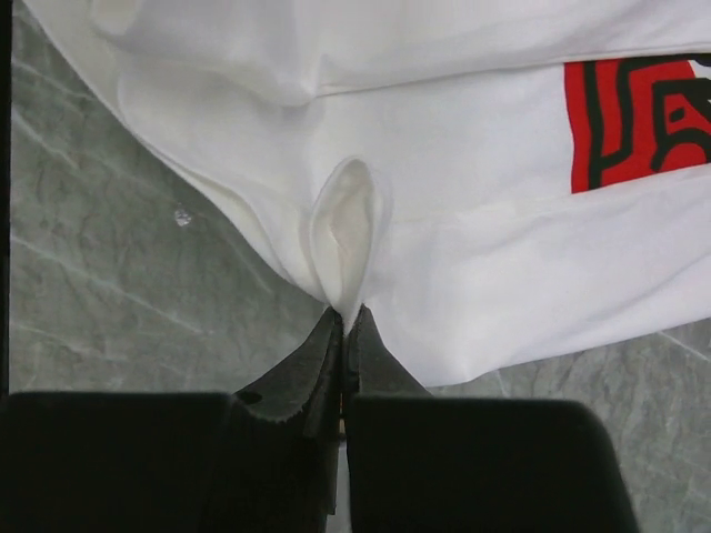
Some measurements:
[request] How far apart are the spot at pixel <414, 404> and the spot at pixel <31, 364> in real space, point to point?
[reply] 24.3 centimeters.
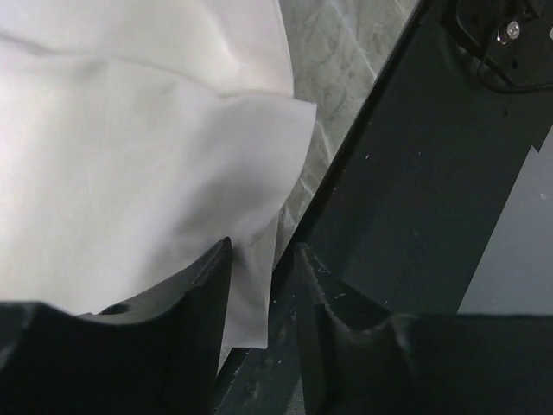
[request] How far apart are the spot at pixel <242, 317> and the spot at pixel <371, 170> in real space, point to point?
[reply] 10.4 centimeters.
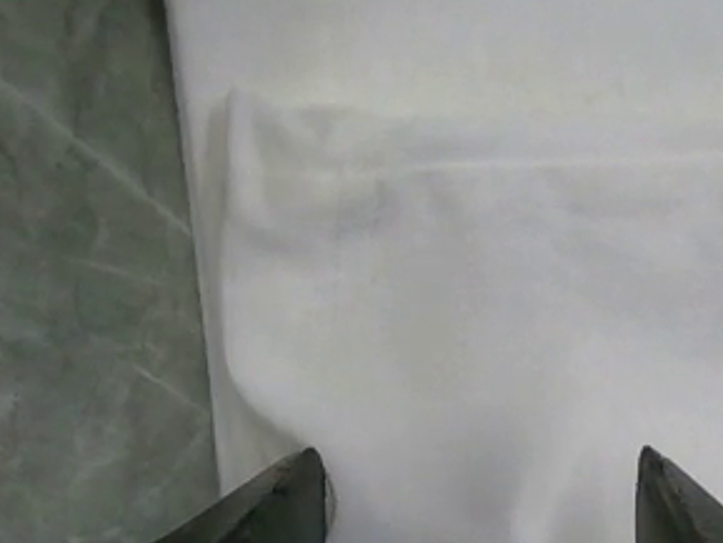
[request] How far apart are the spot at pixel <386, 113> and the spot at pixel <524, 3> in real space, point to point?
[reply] 3.0 centimeters.
